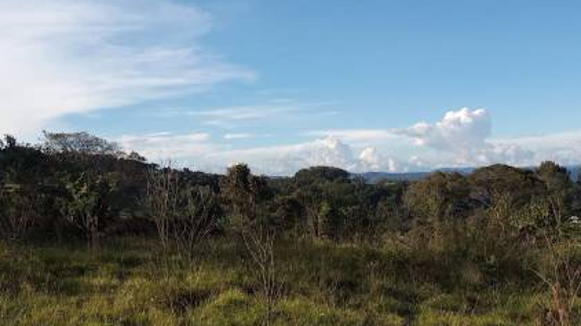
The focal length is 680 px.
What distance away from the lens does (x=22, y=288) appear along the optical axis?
7416 mm

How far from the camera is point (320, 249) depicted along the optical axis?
10224 millimetres

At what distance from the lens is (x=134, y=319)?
6.37 meters

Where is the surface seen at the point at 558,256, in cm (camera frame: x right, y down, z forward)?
(305, 106, 815)

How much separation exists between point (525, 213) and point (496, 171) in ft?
93.3

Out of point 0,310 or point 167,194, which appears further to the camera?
point 167,194

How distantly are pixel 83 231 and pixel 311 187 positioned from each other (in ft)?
68.5

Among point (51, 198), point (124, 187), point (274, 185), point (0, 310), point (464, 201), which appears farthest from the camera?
point (274, 185)

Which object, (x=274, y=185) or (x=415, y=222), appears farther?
(x=274, y=185)

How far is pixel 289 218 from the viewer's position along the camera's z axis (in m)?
15.8

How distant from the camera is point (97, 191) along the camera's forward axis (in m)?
12.6

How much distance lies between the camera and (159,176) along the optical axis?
9.77m

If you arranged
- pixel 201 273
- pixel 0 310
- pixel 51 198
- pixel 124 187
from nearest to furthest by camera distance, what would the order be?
1. pixel 0 310
2. pixel 201 273
3. pixel 51 198
4. pixel 124 187

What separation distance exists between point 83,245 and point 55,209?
187 centimetres

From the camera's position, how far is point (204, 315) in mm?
6813

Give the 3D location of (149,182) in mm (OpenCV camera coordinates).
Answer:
(-2061, 285, 9859)

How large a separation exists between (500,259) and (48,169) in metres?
18.4

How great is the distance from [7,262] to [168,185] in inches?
95.0

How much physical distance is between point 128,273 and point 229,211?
5.16 meters

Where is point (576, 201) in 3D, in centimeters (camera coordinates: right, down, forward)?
(989, 132, 2476)

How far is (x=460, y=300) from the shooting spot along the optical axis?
344 inches

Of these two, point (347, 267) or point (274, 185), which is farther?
point (274, 185)

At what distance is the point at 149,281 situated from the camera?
8088mm
